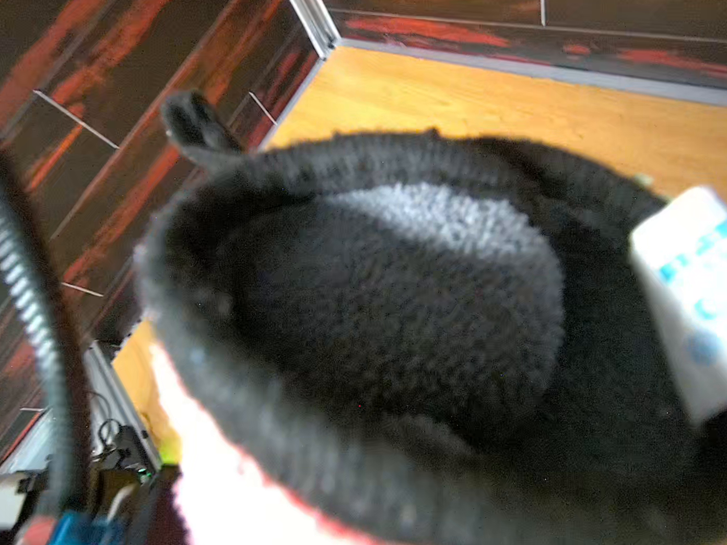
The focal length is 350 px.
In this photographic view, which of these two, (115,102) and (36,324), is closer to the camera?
(36,324)

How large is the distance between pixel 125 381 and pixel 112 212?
27.4cm

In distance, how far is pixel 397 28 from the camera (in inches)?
24.53

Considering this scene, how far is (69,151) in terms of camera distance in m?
0.55

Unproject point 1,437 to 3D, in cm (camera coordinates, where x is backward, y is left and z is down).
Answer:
(-63.7, 65.1, 27.7)

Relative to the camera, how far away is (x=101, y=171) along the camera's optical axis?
0.58m

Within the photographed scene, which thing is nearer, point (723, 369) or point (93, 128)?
point (723, 369)

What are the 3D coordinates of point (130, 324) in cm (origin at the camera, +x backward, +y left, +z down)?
(-72.5, 47.6, 10.0)

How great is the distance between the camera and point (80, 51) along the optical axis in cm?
51.0

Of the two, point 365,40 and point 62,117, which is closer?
point 62,117

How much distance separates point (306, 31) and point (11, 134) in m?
0.52

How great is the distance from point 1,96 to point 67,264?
24.3cm

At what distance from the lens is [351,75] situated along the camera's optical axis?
65.2cm

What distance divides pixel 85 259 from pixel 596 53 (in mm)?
829

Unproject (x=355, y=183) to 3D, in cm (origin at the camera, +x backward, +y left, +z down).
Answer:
(-6.1, 0.1, -1.4)

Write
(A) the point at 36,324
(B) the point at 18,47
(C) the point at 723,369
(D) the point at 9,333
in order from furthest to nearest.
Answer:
(D) the point at 9,333 → (B) the point at 18,47 → (A) the point at 36,324 → (C) the point at 723,369

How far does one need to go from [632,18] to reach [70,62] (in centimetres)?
71.6

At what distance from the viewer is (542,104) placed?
0.46 meters

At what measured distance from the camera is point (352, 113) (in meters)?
0.61

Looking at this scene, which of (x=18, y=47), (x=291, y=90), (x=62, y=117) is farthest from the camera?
(x=291, y=90)

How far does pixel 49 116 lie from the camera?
51.5cm

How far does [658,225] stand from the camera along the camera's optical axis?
6.2 cm
